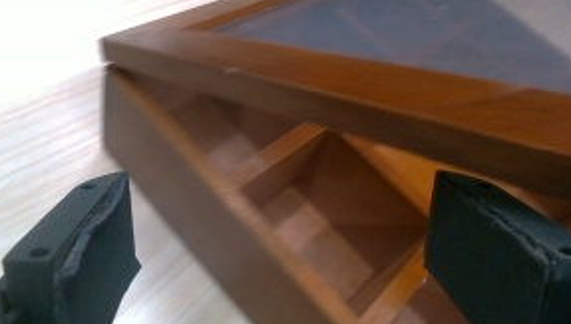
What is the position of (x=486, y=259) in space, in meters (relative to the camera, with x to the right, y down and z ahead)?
(0.037, 0.018, 0.083)

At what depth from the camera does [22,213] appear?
167 millimetres

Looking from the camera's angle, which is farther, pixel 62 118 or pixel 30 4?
pixel 30 4

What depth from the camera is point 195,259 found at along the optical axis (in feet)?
0.585

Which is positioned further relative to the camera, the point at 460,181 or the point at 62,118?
the point at 62,118

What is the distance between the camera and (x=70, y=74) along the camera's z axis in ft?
0.703

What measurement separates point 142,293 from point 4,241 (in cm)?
5.8

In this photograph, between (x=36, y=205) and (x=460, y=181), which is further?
(x=36, y=205)

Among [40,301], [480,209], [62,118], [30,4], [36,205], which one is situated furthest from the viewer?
[30,4]

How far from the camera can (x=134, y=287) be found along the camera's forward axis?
0.167 metres

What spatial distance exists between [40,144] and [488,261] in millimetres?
184

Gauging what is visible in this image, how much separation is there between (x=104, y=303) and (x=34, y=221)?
4.50 inches

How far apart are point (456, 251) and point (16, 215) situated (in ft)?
0.533

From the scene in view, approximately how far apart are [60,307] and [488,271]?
0.074m

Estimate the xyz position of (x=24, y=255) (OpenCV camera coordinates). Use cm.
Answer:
(-3.9, 1.4, 6.0)

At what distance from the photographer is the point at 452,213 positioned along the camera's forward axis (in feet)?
0.301

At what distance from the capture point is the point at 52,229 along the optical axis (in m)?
0.066

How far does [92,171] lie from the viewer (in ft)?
0.618

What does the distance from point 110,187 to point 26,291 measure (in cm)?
2.8

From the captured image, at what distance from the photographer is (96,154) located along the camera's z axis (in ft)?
0.637

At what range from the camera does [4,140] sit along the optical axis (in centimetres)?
18.1

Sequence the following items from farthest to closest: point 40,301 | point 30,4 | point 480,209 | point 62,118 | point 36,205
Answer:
point 30,4, point 62,118, point 36,205, point 480,209, point 40,301

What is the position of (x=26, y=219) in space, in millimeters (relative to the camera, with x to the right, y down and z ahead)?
(-106, 24, 166)
